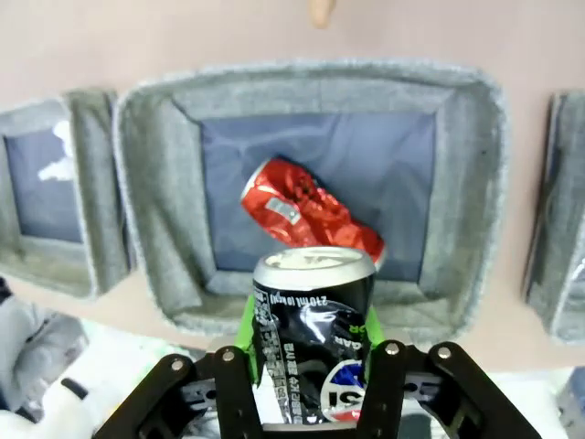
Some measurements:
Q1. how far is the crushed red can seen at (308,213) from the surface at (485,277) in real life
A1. Close to 14.9 centimeters.

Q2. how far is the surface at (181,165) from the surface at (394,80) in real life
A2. Close to 20.5 centimeters.

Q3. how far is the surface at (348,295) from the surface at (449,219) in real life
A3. Close to 21.0 centimeters.

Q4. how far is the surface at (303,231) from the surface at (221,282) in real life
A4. Close to 12.5 centimeters.

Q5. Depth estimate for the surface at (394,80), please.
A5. Looks like 24.0 centimeters.

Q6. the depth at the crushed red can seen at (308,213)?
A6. The camera is 26.7 centimeters from the crushed red can seen at (308,213).

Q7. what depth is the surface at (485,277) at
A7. About 22.5 centimeters from the camera.

